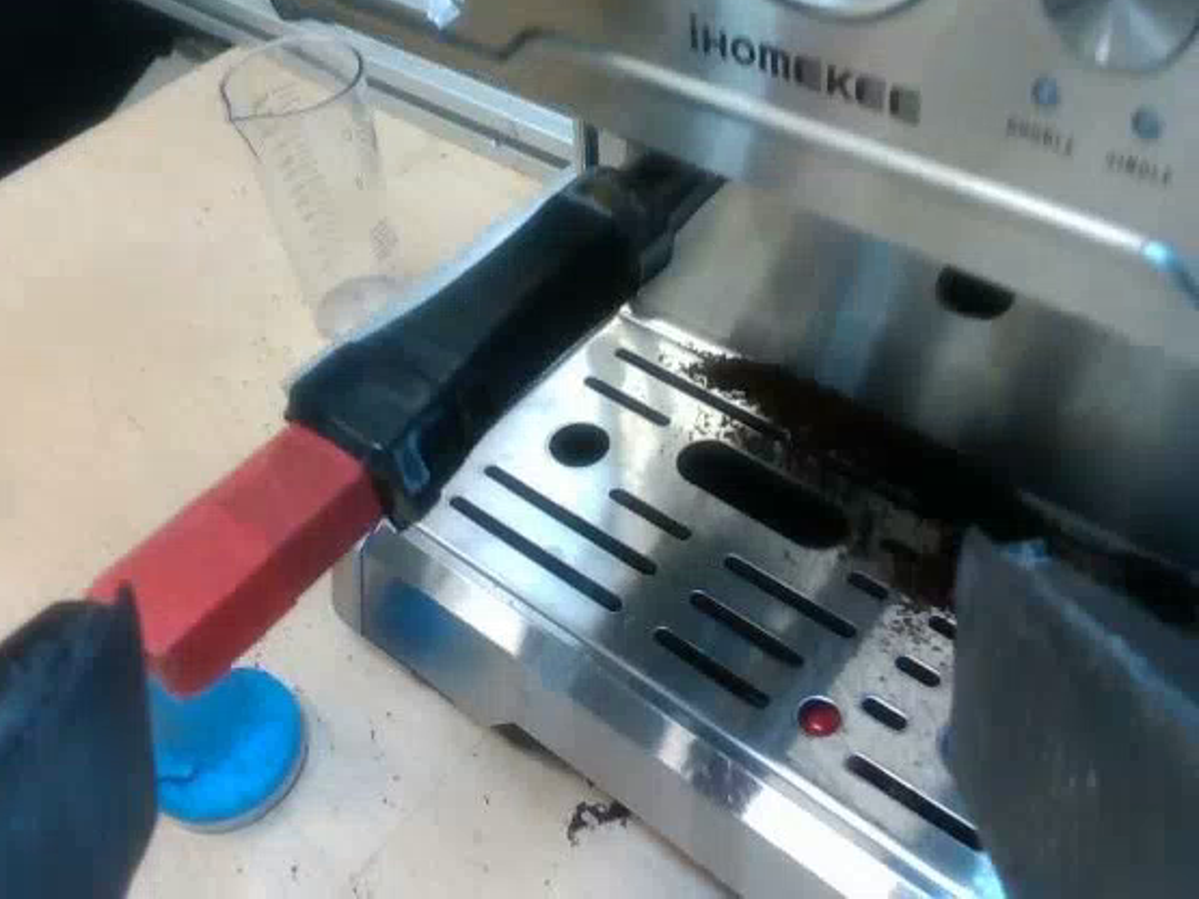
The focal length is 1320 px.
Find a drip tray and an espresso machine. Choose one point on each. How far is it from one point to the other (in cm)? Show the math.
Drip tray: at (683, 595), depth ≈ 36.6 cm
Espresso machine: at (822, 558), depth ≈ 37.0 cm
Difference in the image plane ≈ 4.0 cm
Depth difference = 37.0 - 36.6 = 0.4 cm
Straight-line distance = √(difference in the image plane² + depth difference²) = √(4.0² + 0.4²) = 4.0 cm
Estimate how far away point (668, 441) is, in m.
0.406
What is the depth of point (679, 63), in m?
0.210
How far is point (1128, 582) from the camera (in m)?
0.349
